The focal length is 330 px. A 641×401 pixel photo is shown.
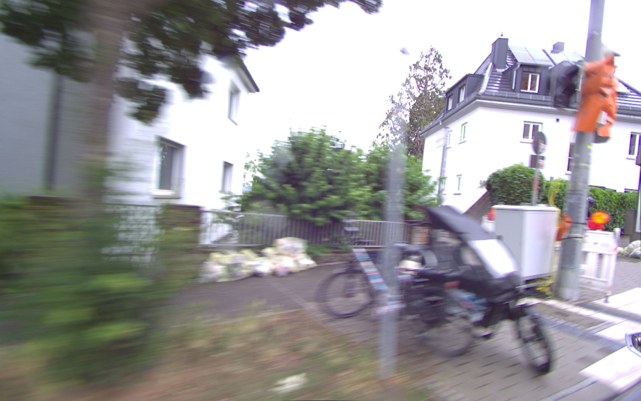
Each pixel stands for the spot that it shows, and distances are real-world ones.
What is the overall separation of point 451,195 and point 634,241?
10.9m

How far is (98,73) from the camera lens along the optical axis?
206 cm

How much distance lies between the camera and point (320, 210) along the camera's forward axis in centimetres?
686

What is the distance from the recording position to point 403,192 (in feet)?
30.0

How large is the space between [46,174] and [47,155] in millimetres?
317

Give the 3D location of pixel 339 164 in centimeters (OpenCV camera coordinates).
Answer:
(37, -85, 755)

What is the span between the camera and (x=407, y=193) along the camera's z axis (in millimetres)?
9432

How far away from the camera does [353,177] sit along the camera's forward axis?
8.29m

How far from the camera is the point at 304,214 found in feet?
22.4

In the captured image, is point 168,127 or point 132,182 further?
point 168,127

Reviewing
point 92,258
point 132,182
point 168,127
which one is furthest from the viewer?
point 168,127

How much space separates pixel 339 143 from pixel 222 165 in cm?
802

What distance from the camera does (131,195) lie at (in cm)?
205

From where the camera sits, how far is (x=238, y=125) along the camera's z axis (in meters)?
14.7

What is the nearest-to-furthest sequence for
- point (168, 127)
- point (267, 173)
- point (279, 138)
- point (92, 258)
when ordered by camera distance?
point (92, 258) < point (267, 173) < point (279, 138) < point (168, 127)

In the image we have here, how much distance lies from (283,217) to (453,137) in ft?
56.9

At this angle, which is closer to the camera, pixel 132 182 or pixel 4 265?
pixel 132 182

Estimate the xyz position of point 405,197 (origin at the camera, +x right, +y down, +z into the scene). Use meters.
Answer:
(2.13, -0.14, 8.48)

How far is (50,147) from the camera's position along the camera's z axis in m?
5.70

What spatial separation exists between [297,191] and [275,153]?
1.20m

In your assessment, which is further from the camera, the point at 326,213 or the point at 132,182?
the point at 326,213

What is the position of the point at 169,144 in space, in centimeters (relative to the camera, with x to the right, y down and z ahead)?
(-420, -152, 897)

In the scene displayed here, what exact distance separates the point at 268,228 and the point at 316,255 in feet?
3.94
